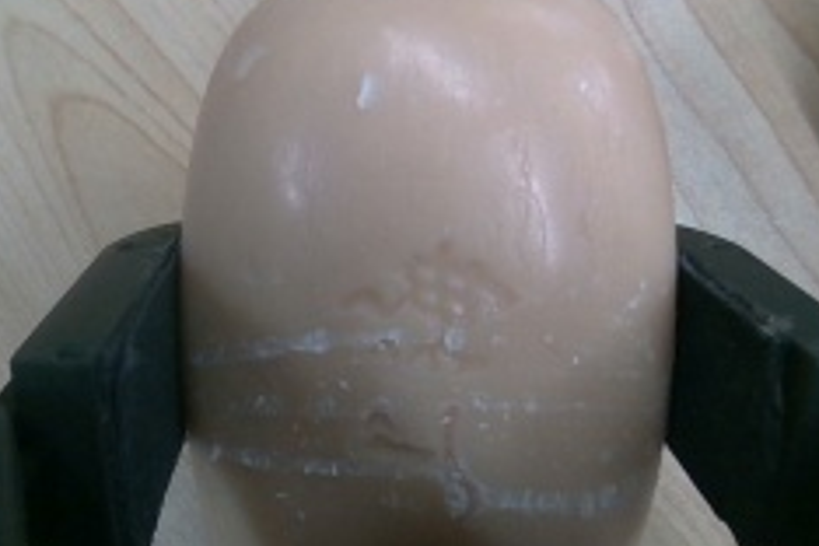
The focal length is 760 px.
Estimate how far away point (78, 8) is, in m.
0.130
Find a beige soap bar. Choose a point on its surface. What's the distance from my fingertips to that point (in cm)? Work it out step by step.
Where the fingertips would meet: at (432, 313), depth: about 11.2 cm
Beige soap bar: at (428, 211), depth: about 7.5 cm
Ahead = object depth - fingertip depth = 7.5 - 11.2 = -3.7 cm
Right of the fingertips: about -0.3 cm
Down from the fingertips: about -1.3 cm
Distance = sqrt(ahead^2 + right^2 + down^2) = sqrt((-3.7)^2 + (-0.3)^2 + (-1.3)^2) = 3.9 cm
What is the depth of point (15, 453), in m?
0.065
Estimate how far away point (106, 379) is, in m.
0.068
